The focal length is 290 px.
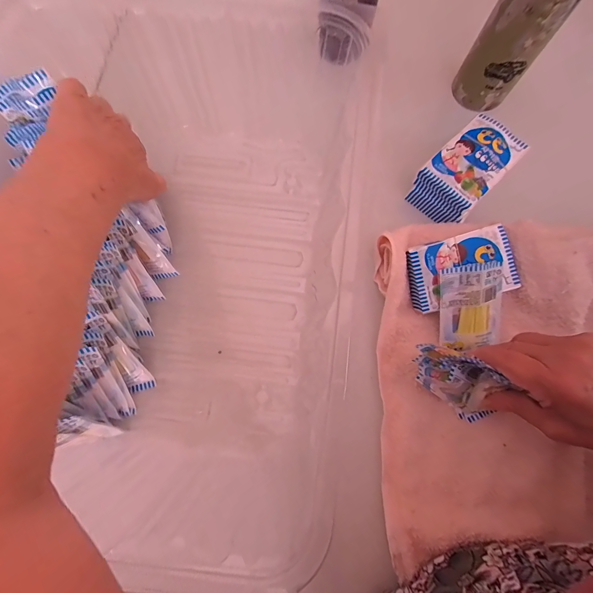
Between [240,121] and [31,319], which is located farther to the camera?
[240,121]

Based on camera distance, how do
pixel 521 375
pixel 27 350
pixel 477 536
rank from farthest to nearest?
pixel 477 536 → pixel 521 375 → pixel 27 350

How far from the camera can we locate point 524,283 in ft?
1.024

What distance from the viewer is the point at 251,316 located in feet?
1.102

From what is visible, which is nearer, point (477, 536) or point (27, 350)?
point (27, 350)

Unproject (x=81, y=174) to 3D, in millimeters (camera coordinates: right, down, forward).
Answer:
(-137, -78, 187)

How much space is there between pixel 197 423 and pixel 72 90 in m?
0.328

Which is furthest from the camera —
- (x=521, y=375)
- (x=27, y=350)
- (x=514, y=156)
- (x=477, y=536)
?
(x=514, y=156)

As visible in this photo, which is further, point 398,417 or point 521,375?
point 398,417

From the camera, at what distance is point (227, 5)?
0.846ft

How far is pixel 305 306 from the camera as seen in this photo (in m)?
0.330

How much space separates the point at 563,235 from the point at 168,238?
0.416 m

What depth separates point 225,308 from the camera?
1.107 feet

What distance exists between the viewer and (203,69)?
305mm

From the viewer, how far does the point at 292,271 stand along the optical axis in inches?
13.32

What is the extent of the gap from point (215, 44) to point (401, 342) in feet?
1.168

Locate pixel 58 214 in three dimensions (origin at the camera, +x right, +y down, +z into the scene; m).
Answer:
(-0.133, -0.046, 0.164)

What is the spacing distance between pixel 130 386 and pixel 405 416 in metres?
0.286

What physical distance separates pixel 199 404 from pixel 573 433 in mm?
329

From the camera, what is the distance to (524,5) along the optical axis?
0.278 meters

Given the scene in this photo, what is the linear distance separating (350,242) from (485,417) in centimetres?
23.1

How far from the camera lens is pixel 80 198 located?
7.13 inches

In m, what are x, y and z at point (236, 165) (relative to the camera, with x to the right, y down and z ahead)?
(-0.076, -0.165, 0.368)
